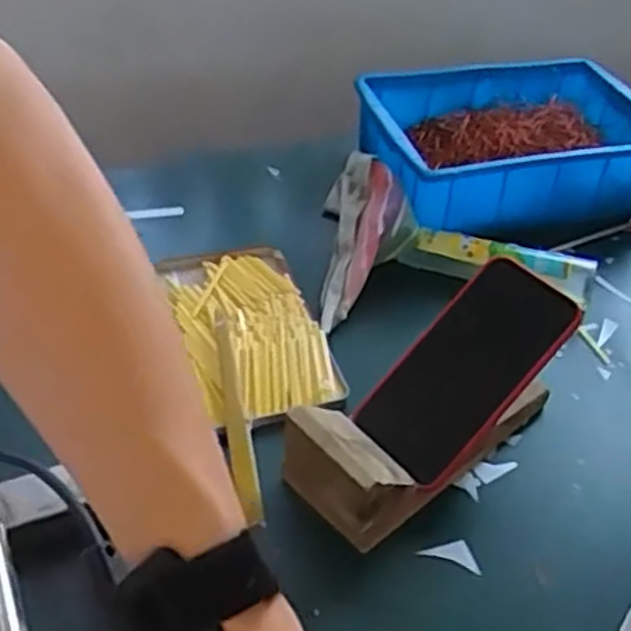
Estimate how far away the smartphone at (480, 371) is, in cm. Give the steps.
Opposite edges: (543, 281), (390, 457)
True size parallel to the image plane ≈ 16.2 cm
Apparent size = √((543 − 390)² + (457 − 281)²) = 233 px
Focal length ≈ 820 px
Depth = focal length × true size / apparent size = 820 × 16.2 / 233 = 57.0 cm
